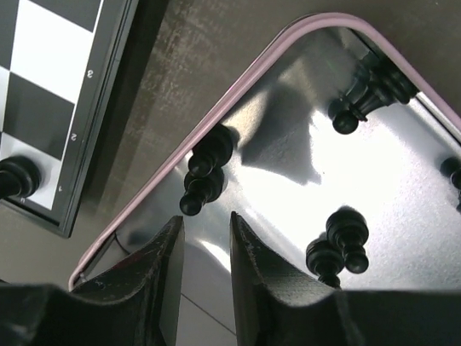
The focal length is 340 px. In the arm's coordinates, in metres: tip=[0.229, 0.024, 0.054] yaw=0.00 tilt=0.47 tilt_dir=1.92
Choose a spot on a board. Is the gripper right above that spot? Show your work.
Board: pixel (34, 37)
Going straight down, the gripper lands at: (217, 192)
Error right in the image: about -0.085 m
Error up in the image: about 0.074 m
Image right, in the arm's axes = (cos(yaw), sin(yaw)) = (cos(0.00), sin(0.00)) = (1.000, 0.000)
Image up, in the arm's axes = (-sin(yaw), cos(yaw)) = (0.000, 1.000)
Move = error right * image right + error up * image up = -0.085 * (1.000, 0.000) + 0.074 * (0.000, 1.000) = (-0.085, 0.074) m
New position = tip + move = (0.229, 0.024) + (-0.085, 0.074) = (0.144, 0.098) m
Length of the move = sqrt((-0.085)^2 + 0.074^2) = 0.113 m
Lined up (within 0.02 m)? 0.113 >= 0.02, so no
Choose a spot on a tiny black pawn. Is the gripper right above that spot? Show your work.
Tiny black pawn: pixel (204, 190)
Going straight down, the gripper lands at: (217, 192)
Error right in the image: about -0.006 m
Error up in the image: about 0.004 m
Image right, in the arm's axes = (cos(yaw), sin(yaw)) = (cos(0.00), sin(0.00)) = (1.000, 0.000)
Image up, in the arm's axes = (-sin(yaw), cos(yaw)) = (0.000, 1.000)
Move = error right * image right + error up * image up = -0.006 * (1.000, 0.000) + 0.004 * (0.000, 1.000) = (-0.006, 0.004) m
New position = tip + move = (0.229, 0.024) + (-0.006, 0.004) = (0.223, 0.028) m
Length of the move = sqrt((-0.006)^2 + 0.004^2) = 0.007 m
Lined up (within 0.02 m)? 0.007 < 0.02, so yes
